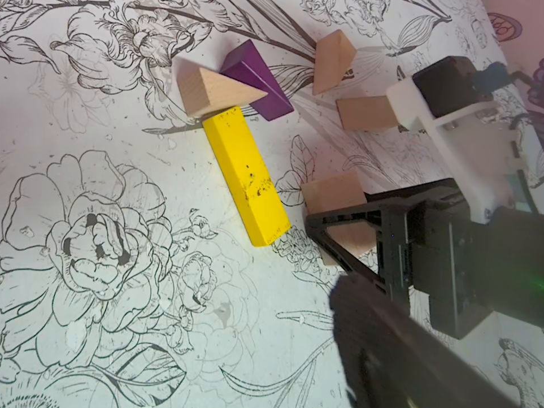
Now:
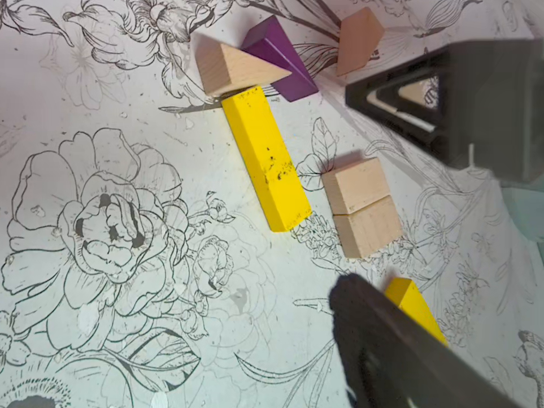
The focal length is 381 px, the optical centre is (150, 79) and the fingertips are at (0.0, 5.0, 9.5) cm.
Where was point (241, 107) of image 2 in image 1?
[221, 127]
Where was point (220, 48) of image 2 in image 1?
[199, 72]
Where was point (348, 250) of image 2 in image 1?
[328, 263]
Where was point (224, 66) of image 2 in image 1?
[203, 89]
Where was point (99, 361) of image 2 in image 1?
[87, 377]
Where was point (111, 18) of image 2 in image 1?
[95, 46]
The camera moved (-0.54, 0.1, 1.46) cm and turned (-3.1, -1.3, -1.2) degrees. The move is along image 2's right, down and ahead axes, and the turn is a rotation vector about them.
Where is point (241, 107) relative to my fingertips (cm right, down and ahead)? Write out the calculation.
In image 1: (221, 127)
Lens distortion: small
With the camera's turn undone = (221, 127) rotated by (3.1, 1.3, 1.2) degrees = (229, 108)
Shift in x = 229 − 241 = -12 px
Pixels from centre = 229 − 150 = 79 px
Depth = (focal length × move right − pixels from centre × move ahead) ÷ shift = (381 × (-0.54) − 79 × 1.46) ÷ (-12) = (-205.74 − 115.34) ÷ (-12) = -321.08 ÷ (-12) = 26.8 cm
Right of the camera = (x − centre x) × depth ÷ focal length = (241 − 150) × 26.8 ÷ 381 = 6.4 cm
Down from the camera = (y − centre y) × depth ÷ focal length = (107 − 79) × 26.8 ÷ 381 = 2.0 cm
Offset = (right, down, depth) − fingertips = (6.4, 2.0, 26.8) − (0.0, 5.0, 9.5) = (6.4, -3.0, 17.3) cm
Between the fingers? no
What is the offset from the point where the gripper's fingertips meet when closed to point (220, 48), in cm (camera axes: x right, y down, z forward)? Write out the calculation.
In image 1: (199, 72)
Lens distortion: small
With the camera's turn undone = (199, 72) rotated by (3.1, 1.3, 1.2) degrees = (208, 52)
Shift in x = 208 − 220 = -12 px
Pixels from centre = 208 − 150 = 58 px
Depth = (focal length × move right − pixels from centre × move ahead) ÷ shift = (381 × (-0.54) − 58 × 1.46) ÷ (-12) = (-205.74 − 84.68) ÷ (-12) = -290.42 ÷ (-12) = 24.2 cm
Right of the camera ≈ 4.4 cm
Down from the camera ≈ -1.8 cm
Offset = (right, down, depth) − fingertips = (4.4, -1.8, 24.2) − (0.0, 5.0, 9.5) = (4.4, -6.8, 14.7) cm
Between the fingers? no
